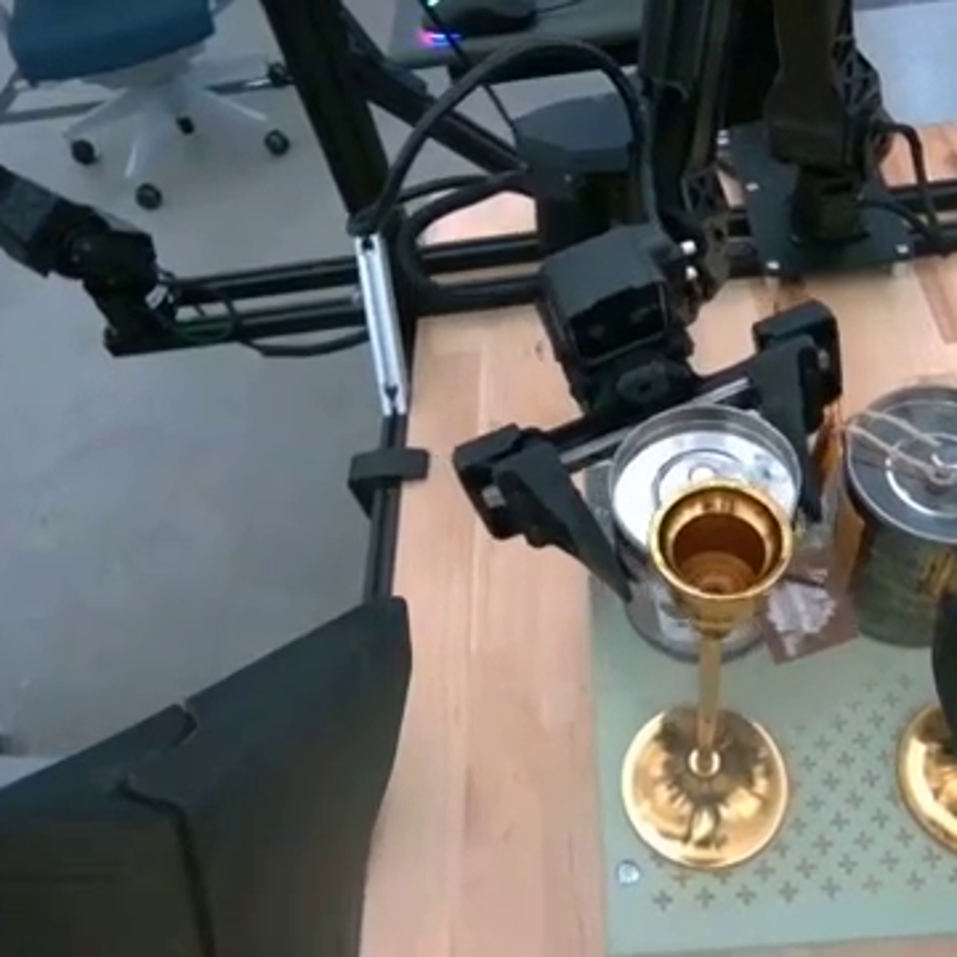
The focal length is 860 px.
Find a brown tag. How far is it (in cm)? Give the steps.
Location: (806, 615)
Edge pixels: (795, 581), (818, 652)
Size in the image = sqrt((818 - 795)^2 + (652 - 581)^2) = 75 px
True size ≈ 3.4 cm
Distance from the camera = focal length * true size / size in the image = 860 * 3.4 / 75 = 39.0 cm
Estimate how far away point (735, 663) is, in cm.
38.5
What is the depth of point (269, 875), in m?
0.070
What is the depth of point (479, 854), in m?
0.497
